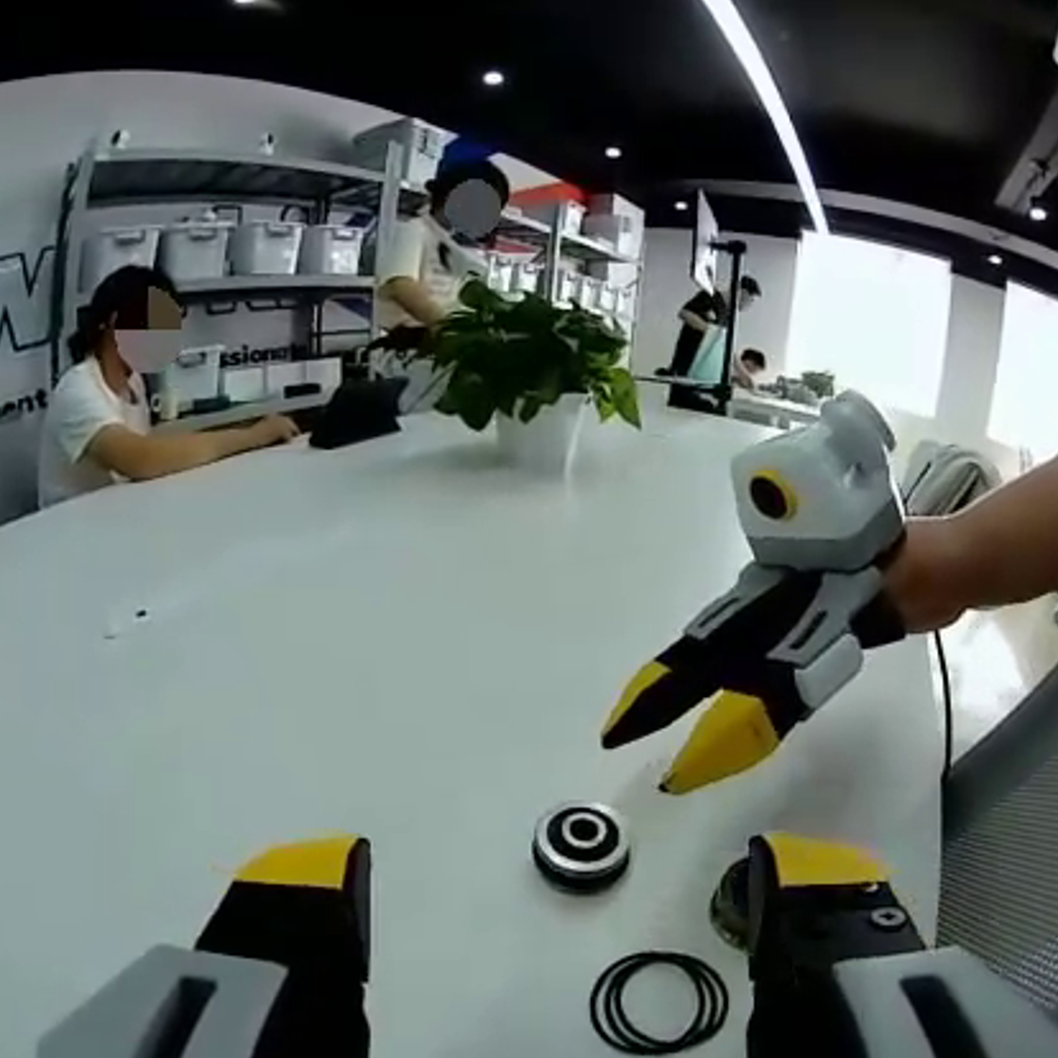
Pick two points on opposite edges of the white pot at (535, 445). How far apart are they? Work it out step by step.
True size ≈ 13.4 cm
Edges: (497, 417), (576, 438)
Apparent size = sqrt((576 - 497)^2 + (438 - 417)^2) = 82 px
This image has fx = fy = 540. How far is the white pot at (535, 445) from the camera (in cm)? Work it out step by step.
Depth = focal length * true size / apparent size = 540 * 13.4 / 82 = 88.2 cm
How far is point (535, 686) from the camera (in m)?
0.346
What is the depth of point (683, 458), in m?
1.040
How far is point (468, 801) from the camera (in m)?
0.253
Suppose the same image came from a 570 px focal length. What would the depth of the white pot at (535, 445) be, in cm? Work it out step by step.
Depth = focal length * true size / apparent size = 570 * 13.4 / 82 = 93.1 cm
